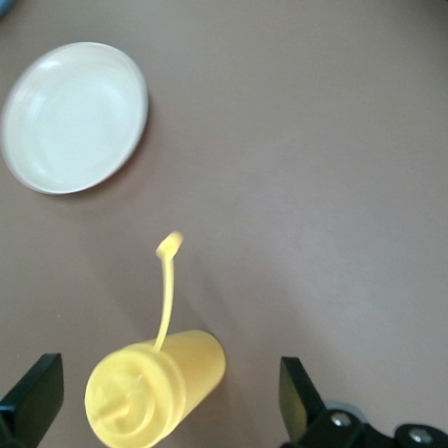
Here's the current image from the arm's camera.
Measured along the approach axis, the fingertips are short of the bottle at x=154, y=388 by 2.1in.
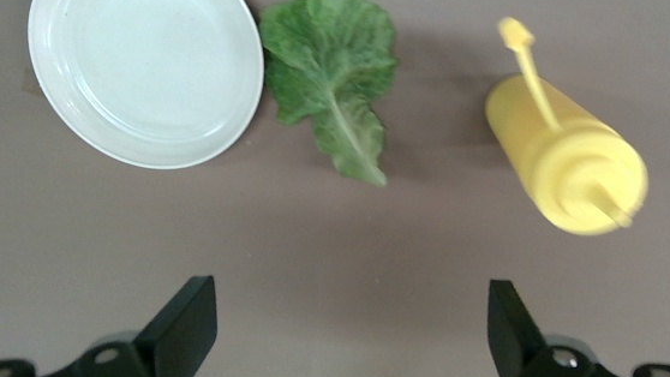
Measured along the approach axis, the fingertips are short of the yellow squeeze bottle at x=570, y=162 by 3.5in.
